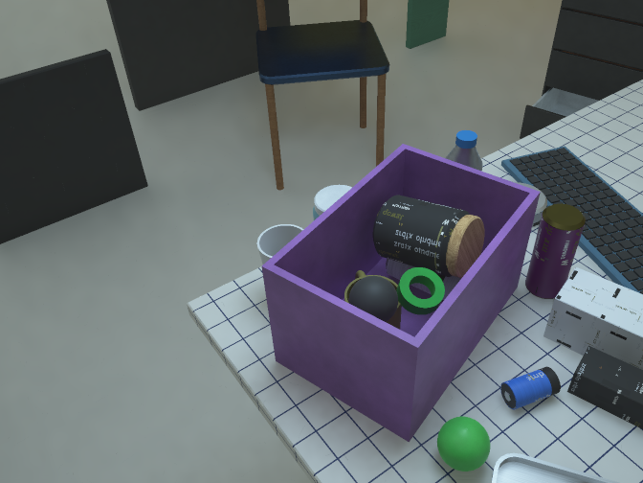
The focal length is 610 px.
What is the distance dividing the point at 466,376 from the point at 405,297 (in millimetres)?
137

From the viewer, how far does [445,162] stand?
0.820m

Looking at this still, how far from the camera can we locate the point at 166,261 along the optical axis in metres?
2.048

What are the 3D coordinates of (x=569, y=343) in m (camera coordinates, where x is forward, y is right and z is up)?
(0.783, 0.319, -0.131)

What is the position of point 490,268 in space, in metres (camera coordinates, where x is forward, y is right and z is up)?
(0.704, 0.194, -0.031)

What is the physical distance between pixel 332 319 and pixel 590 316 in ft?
1.065

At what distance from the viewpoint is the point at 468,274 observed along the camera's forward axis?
0.660m

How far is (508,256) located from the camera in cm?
75.5

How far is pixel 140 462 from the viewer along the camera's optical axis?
150.7 cm

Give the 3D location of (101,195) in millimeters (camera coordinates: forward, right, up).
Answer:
(2271, -808, 171)

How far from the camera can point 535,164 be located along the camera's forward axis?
3.513 feet

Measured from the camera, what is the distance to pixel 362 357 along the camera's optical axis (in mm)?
662

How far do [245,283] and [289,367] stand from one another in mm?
173

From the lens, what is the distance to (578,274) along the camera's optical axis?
0.786 meters

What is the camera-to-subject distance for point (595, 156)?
1.110 meters
